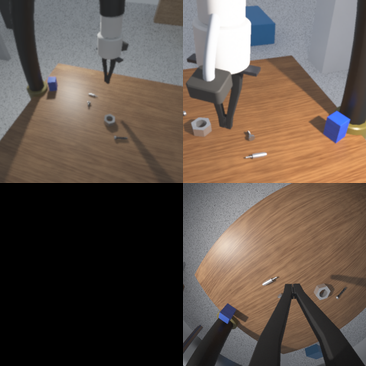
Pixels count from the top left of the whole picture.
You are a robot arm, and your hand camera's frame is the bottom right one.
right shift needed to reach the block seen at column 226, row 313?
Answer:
no
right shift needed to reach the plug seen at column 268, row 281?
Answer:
no
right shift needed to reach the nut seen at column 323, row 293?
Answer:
yes
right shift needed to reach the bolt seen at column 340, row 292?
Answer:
yes
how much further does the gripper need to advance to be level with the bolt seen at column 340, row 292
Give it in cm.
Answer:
approx. 9.5 centimeters
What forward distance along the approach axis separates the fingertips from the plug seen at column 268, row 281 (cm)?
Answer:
approx. 8.7 centimeters
